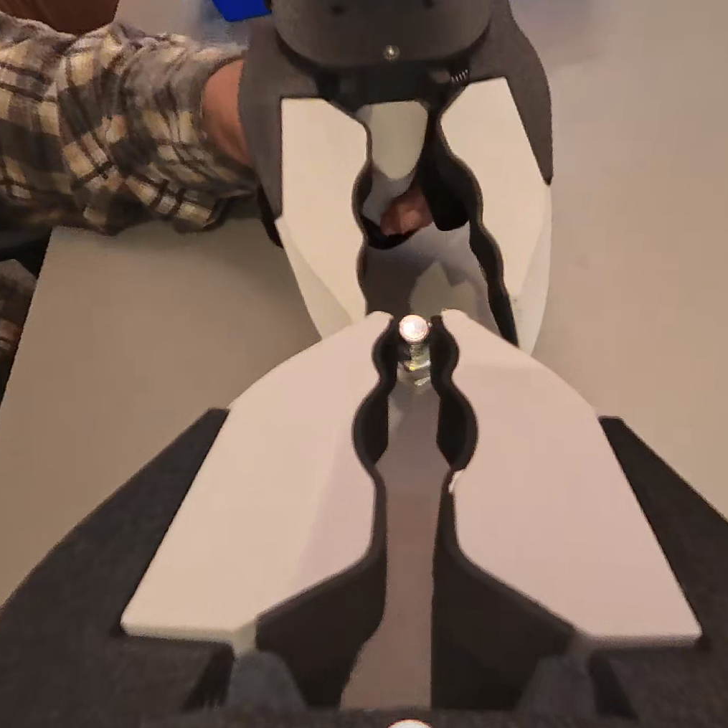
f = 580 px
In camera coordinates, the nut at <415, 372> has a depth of 143mm.
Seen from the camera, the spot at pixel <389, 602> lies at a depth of 245mm.
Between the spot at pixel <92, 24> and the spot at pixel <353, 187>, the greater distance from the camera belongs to the spot at pixel <92, 24>.
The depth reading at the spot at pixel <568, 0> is 362mm.
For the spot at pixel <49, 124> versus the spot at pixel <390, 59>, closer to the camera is the spot at pixel <390, 59>.
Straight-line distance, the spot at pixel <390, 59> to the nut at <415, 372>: 108mm.
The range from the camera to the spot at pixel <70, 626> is 67mm.
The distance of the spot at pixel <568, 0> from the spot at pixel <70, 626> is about 431mm.
